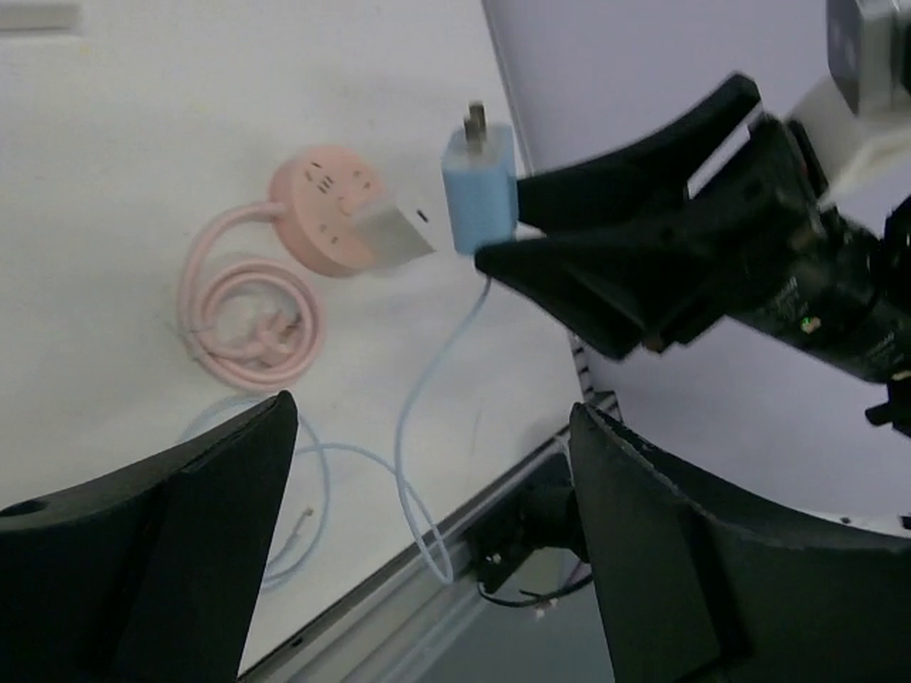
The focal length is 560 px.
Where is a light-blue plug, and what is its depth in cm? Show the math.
Position in the image: (478, 157)
Edges: (474, 104), (484, 243)
Span in pixels = √((484 − 474)² + (243 − 104)²) = 139 px
Physical span ≈ 5.7 cm
Distance from the camera = focal length × physical span ÷ span in pixels = 560 × 5.7 ÷ 139 = 23.0 cm
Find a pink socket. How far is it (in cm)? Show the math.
Position in the image: (323, 184)
Edges: (315, 271), (334, 145)
Span in pixels = √((334 − 315)² + (271 − 145)²) = 127 px
Physical span ≈ 10.2 cm
Distance from the camera = focal length × physical span ÷ span in pixels = 560 × 10.2 ÷ 127 = 45.0 cm
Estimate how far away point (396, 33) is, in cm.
56.7
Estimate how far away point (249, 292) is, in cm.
39.7
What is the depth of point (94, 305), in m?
0.319
